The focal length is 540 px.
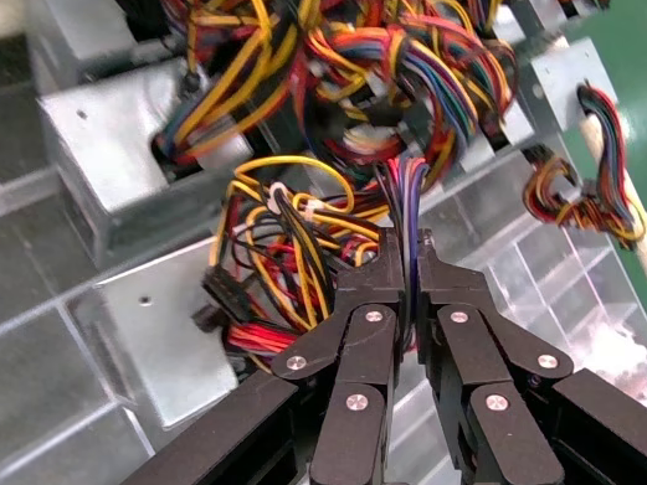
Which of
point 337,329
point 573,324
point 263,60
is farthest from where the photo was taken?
point 573,324

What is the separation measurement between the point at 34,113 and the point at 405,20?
0.916 ft

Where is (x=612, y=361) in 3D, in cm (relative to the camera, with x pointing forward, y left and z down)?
(59.0, -33.1, 13.6)

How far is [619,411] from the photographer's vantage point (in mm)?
85

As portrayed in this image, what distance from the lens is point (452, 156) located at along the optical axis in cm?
28.4

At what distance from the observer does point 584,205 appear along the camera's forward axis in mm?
507

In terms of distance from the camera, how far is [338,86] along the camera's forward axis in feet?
0.914

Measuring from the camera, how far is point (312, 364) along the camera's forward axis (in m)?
0.103

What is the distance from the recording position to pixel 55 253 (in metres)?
0.399

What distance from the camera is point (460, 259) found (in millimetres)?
561

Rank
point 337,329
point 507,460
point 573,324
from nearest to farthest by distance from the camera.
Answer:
point 507,460 < point 337,329 < point 573,324

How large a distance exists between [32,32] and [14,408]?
240 mm

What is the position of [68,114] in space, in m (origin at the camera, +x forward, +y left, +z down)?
(0.277, 0.124, -0.063)

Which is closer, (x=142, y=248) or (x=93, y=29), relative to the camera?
(x=93, y=29)

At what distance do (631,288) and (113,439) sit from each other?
1.833 ft

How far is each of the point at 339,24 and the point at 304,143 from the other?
0.218 feet

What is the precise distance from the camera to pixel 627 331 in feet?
1.989

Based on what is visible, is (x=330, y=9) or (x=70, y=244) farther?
(x=70, y=244)

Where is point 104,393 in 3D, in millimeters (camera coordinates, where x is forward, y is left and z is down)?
(399, 154, 108)

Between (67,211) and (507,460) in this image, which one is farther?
(67,211)

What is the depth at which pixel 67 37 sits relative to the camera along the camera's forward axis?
28.1 centimetres

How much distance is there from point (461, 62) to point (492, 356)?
25.8 cm

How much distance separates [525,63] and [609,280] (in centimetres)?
31.1
